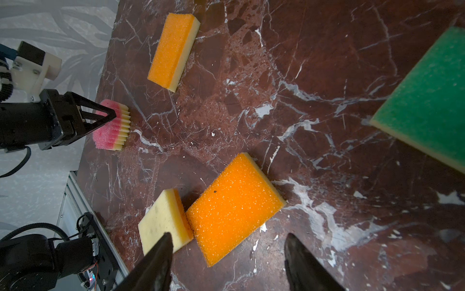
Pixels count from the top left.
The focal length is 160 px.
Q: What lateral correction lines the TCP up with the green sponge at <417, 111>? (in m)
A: right by 0.131m
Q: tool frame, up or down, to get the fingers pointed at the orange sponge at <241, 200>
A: down
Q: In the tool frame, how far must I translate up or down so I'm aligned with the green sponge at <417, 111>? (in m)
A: up by 0.058m
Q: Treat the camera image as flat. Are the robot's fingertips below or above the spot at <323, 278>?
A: above
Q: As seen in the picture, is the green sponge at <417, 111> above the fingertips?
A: yes
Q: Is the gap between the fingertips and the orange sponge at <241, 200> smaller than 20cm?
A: yes
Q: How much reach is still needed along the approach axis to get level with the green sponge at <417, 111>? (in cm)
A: 5.0cm
